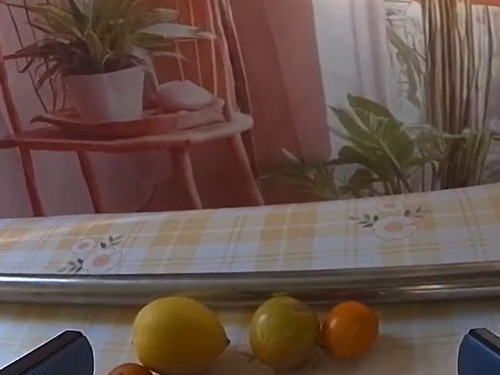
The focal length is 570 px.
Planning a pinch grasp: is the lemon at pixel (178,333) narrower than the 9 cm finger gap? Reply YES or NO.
YES.
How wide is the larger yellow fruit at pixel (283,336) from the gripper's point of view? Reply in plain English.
A gripper closing on the larger yellow fruit at pixel (283,336) needs an opening of about 5 cm.
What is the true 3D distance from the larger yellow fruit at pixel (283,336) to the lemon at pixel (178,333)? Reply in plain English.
The direct distance between the larger yellow fruit at pixel (283,336) and the lemon at pixel (178,333) works out to 7 cm.
